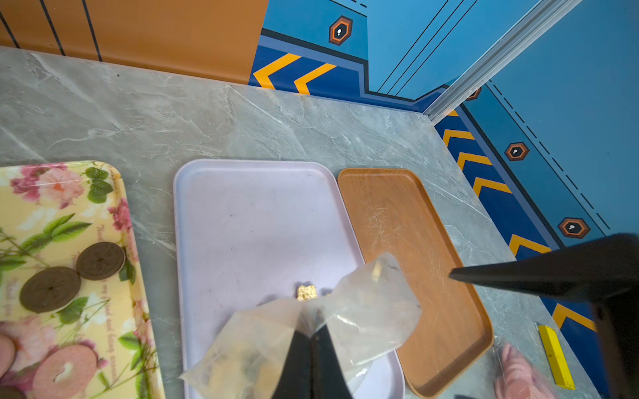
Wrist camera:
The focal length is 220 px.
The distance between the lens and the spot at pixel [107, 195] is twenty-two centimetres.
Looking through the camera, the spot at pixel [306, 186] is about thirty-four centimetres away.
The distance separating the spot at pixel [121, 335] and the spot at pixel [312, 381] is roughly twenty centimetres.
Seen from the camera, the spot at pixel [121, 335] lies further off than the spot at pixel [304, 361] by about eleven centimetres.
